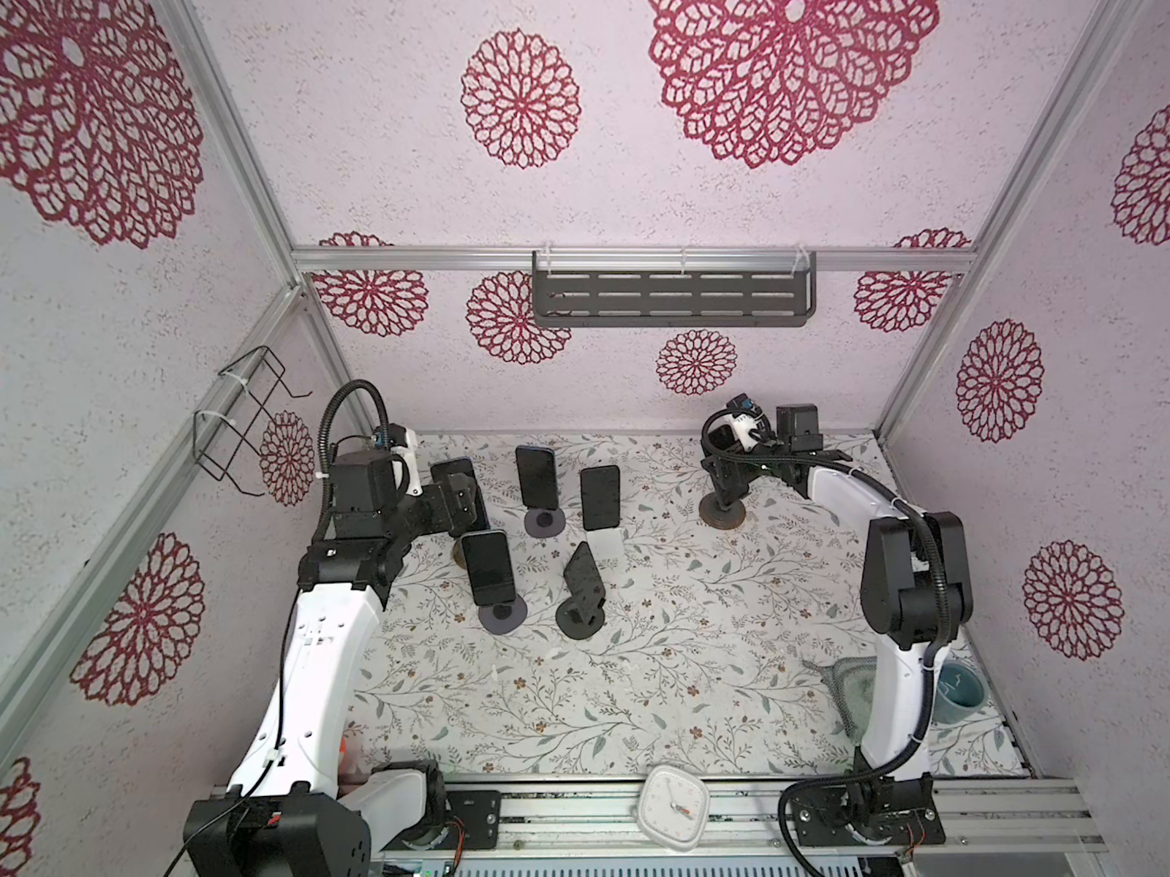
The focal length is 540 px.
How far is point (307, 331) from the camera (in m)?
1.034
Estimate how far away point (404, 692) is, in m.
0.873
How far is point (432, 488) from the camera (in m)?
0.681
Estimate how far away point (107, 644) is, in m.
0.617
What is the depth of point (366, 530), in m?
0.571
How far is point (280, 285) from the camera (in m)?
0.954
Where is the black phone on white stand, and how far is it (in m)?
(598, 480), 0.960 m
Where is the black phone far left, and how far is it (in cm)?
(480, 514), 97.7 cm
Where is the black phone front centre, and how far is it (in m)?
(588, 587), 1.026 m
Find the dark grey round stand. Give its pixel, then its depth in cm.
(578, 617), 88.5 cm
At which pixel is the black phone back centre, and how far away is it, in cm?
(538, 473), 97.9 cm
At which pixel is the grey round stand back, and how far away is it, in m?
(543, 524), 1.084 m
